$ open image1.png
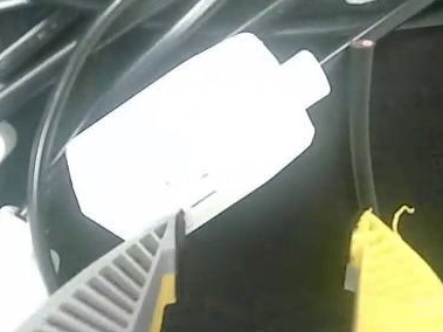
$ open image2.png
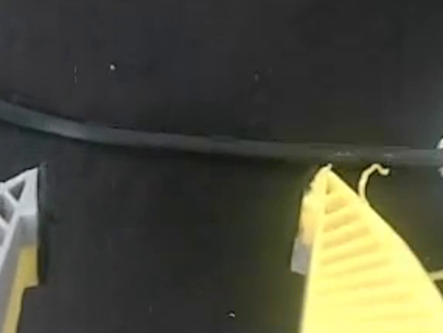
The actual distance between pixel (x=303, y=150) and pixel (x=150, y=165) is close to 42 mm.
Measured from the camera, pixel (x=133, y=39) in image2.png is 194 mm away.
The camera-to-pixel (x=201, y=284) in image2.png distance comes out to 190 mm.
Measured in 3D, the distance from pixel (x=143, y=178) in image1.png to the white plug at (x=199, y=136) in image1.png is 15 mm.
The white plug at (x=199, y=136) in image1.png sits 111 mm from the camera.
